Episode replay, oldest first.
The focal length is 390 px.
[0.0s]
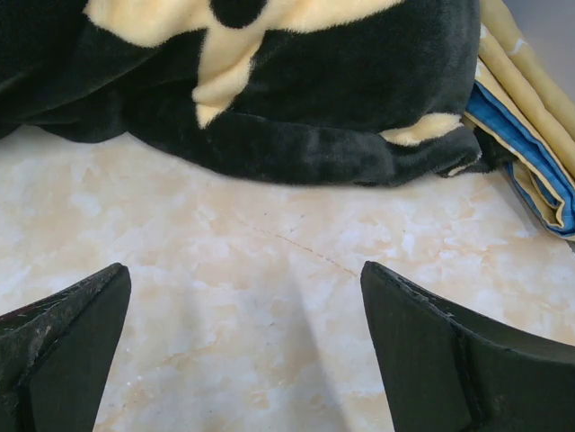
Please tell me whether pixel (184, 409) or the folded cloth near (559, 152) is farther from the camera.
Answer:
The folded cloth near (559, 152) is the more distant one.
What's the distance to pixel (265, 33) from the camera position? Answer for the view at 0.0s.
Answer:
Estimated at 0.210 meters.
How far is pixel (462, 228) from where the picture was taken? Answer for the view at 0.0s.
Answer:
Estimated at 0.257 meters.
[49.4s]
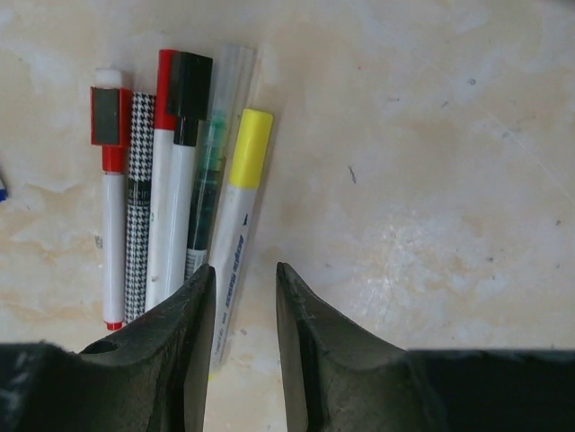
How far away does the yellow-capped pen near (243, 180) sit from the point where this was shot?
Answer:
It's roughly 0.158 meters from the lens.
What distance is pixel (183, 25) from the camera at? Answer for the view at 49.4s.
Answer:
Maybe 0.152 meters.
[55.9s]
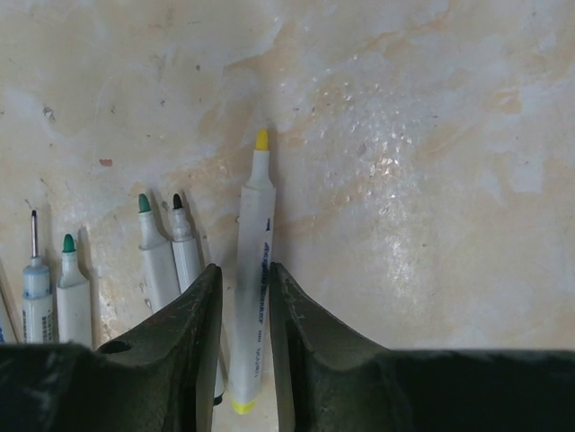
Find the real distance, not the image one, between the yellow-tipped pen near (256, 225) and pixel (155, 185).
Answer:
It's about 0.042 meters.
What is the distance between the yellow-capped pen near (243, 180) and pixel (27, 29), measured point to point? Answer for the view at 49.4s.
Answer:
About 0.112 meters.
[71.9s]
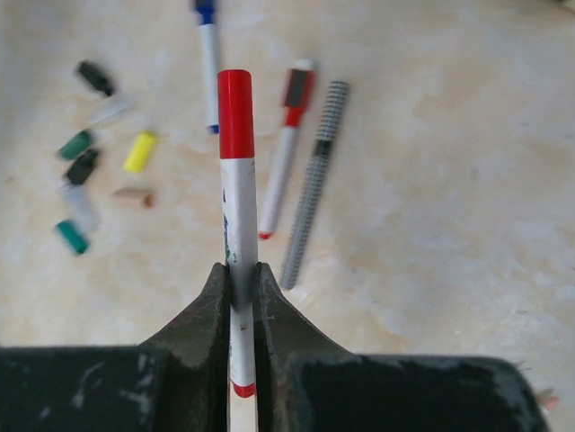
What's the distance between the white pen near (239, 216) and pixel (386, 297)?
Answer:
Roughly 0.132 meters in a straight line.
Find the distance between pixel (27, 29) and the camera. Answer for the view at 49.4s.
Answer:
0.154 meters.
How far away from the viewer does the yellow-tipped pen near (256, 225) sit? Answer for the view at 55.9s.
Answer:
The depth is 0.142 meters.
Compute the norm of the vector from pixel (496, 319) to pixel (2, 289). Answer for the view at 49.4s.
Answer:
That's roughly 0.227 meters.
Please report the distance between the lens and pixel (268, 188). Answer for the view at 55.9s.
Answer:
0.141 meters from the camera.
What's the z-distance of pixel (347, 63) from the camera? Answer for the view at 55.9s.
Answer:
Maybe 0.138 meters.
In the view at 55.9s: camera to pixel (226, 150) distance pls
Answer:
Close to 0.144 meters.
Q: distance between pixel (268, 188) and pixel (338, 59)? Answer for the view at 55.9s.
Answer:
I get 0.051 meters.
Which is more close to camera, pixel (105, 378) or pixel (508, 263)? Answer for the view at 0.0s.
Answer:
Pixel (105, 378), it seems.
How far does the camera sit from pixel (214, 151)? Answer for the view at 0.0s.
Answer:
Close to 0.255 meters.
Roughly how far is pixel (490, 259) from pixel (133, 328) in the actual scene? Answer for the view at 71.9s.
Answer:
Straight line: 0.250 meters.
